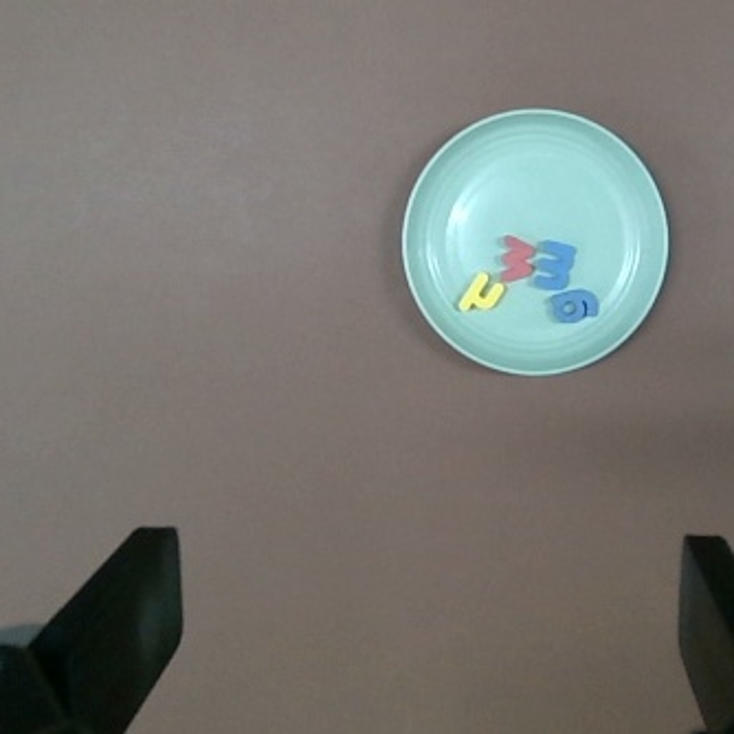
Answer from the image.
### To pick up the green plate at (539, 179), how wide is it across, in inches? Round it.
about 8 inches

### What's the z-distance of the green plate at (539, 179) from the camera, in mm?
about 660 millimetres

